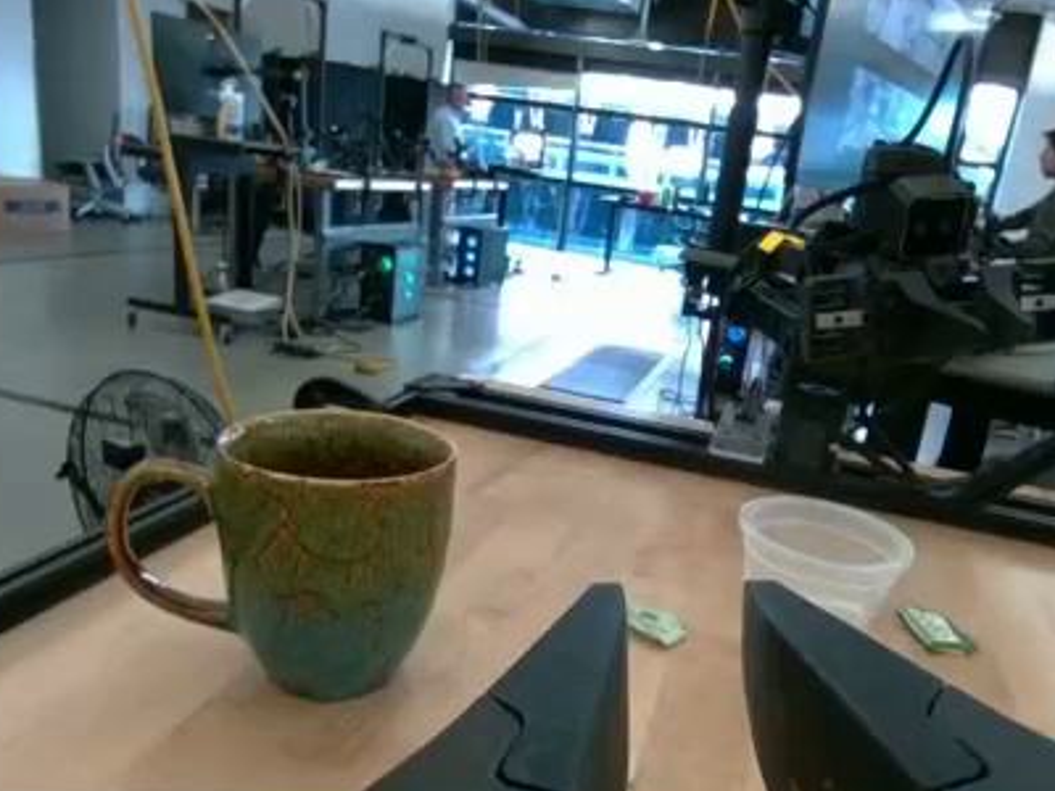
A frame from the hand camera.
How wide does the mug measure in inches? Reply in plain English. I'd say 5.7 in.
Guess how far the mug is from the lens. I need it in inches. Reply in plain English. Close to 13.4 in.
